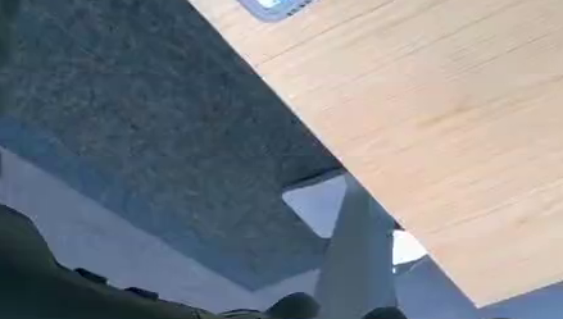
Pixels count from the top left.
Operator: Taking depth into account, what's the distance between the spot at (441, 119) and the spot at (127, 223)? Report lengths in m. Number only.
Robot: 1.4
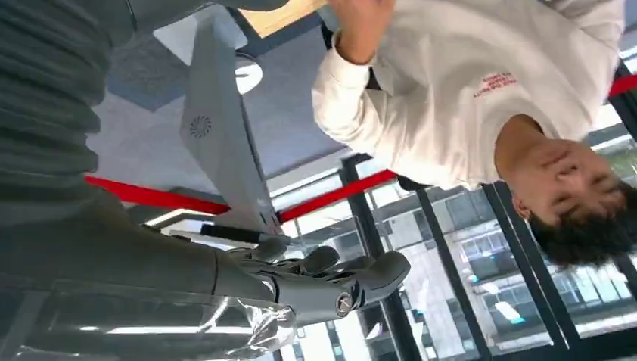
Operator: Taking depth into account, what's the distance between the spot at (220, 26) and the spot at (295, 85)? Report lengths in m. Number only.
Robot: 0.7
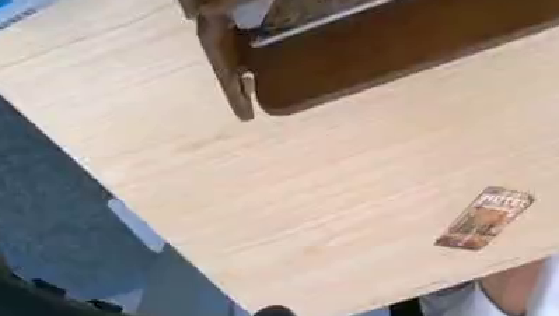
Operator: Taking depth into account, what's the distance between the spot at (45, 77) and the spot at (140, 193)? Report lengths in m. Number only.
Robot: 0.1
